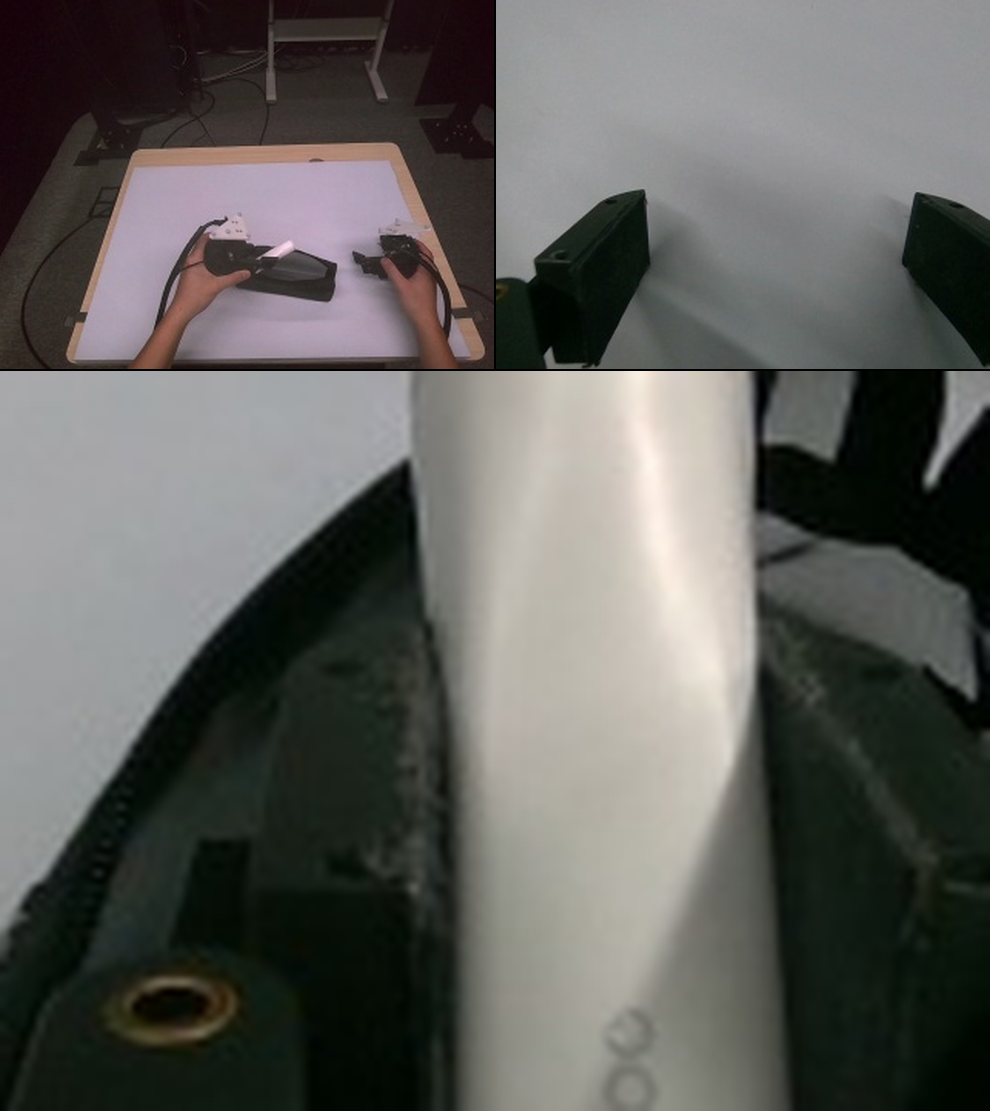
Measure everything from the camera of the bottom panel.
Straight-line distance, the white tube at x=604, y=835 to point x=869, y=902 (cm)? ~2.1 cm
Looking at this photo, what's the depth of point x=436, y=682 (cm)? ~10.6 cm
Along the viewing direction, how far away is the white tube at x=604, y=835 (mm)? ~97 mm
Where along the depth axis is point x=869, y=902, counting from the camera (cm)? ~8.1 cm
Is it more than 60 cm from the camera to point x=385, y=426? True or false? false
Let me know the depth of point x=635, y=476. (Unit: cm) ~11.2 cm
